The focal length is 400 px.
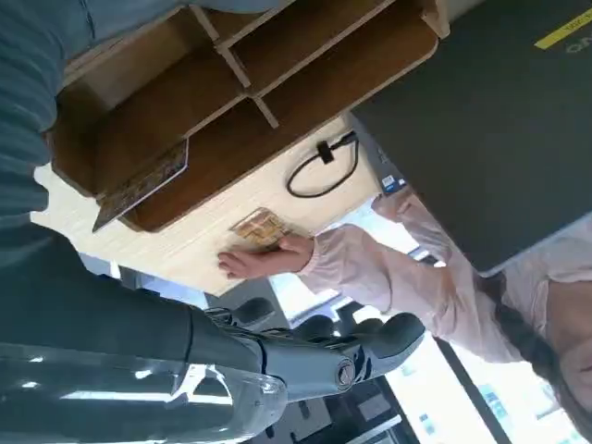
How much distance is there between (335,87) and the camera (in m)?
0.212

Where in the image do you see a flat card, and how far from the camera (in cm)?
(141, 185), 19.1 cm

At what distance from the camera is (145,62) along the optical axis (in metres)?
0.218

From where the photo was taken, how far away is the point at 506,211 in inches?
8.82

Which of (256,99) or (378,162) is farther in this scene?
(378,162)

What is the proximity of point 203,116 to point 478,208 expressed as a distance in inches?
6.47

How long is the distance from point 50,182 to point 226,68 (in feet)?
0.685

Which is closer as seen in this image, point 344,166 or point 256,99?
point 256,99

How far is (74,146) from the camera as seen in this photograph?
8.65 inches

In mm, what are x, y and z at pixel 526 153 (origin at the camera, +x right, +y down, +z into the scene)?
(144, -43, 241)

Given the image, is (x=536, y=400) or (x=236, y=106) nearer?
(x=236, y=106)

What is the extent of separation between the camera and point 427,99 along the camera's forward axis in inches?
12.42

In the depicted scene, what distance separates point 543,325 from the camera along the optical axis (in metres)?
0.687

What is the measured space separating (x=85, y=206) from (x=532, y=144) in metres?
0.363

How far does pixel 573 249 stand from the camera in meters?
0.693

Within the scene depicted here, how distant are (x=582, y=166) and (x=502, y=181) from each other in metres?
0.042

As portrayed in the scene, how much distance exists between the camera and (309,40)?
195mm

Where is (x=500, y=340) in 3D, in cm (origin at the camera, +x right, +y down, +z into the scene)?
(38.3, 22.3, 72.5)
